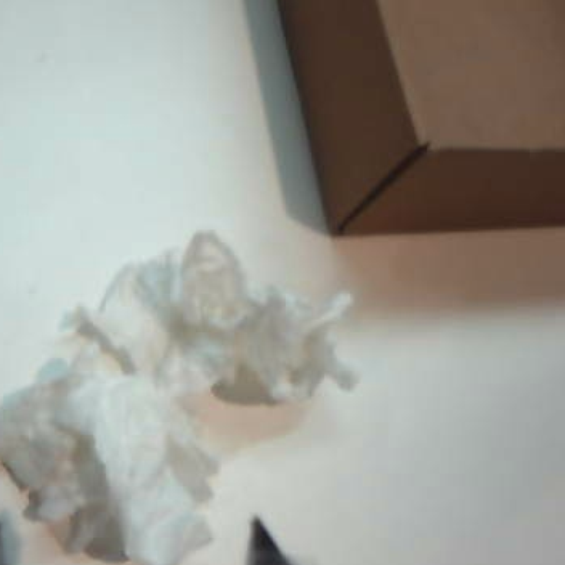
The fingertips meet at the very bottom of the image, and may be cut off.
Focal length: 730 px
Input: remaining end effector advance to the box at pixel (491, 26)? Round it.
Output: roughly 10 inches
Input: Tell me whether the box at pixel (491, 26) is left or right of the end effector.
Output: right
